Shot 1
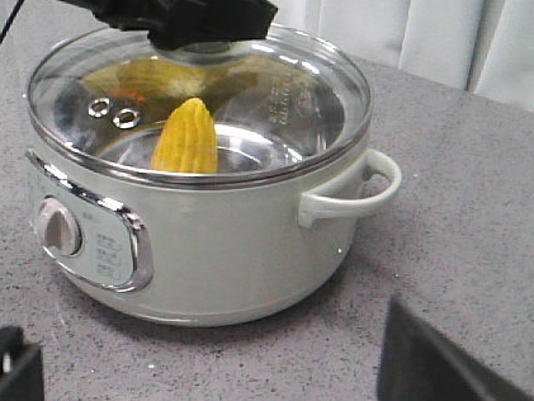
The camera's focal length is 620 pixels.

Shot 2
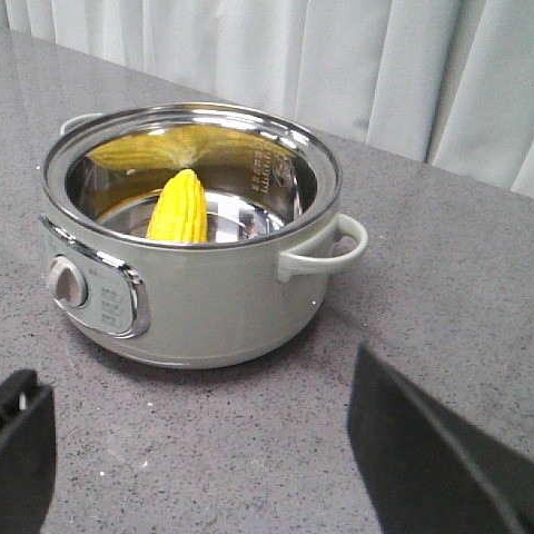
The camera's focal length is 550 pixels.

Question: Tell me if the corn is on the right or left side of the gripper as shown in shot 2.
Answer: left

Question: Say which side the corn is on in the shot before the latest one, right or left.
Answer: left

